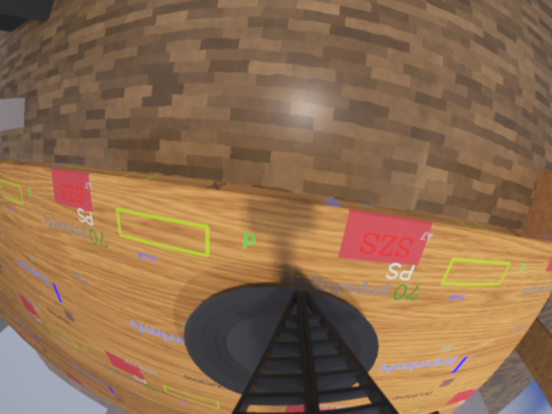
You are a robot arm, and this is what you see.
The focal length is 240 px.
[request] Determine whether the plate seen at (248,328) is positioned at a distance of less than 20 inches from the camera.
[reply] Yes
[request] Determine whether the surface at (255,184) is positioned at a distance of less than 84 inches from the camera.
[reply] Yes
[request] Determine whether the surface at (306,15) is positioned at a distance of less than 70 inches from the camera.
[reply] Yes
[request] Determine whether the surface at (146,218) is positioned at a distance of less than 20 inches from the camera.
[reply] Yes
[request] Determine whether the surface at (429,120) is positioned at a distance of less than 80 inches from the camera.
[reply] Yes
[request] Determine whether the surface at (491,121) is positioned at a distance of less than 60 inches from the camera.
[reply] Yes
